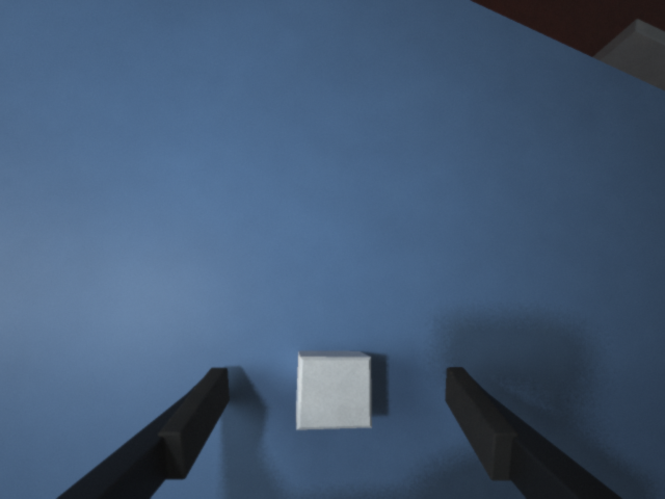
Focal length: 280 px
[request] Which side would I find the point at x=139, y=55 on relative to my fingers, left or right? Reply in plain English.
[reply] Left, judging by the image.
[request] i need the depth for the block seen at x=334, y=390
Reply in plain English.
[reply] Maybe 4.4 inches.
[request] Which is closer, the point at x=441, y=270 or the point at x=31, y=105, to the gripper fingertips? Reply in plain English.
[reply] The point at x=441, y=270, it's closer.
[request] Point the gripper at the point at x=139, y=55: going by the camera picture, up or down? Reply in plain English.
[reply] Shift up.
